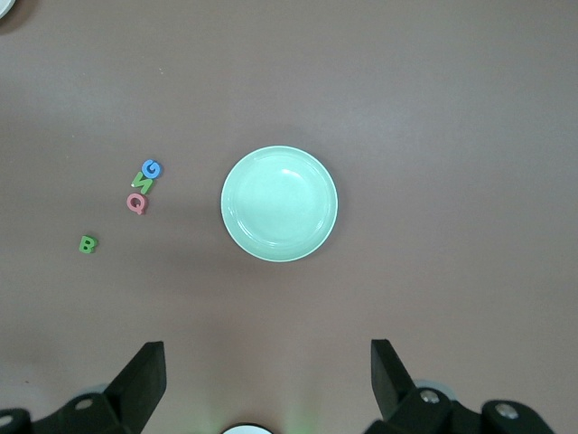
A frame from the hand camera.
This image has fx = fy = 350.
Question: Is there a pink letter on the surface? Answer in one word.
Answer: Yes

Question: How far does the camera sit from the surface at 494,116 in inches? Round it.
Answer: 23 inches.

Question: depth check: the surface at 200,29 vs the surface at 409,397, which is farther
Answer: The surface at 200,29.

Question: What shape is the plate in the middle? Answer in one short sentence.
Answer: The plate is round.

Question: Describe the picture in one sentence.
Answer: A mint green plate and a few small colourful letters lie on a plain greyish-brown surface, with black gripper fingers at the bottom edge.

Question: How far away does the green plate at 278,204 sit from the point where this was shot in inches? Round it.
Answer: 24 inches.

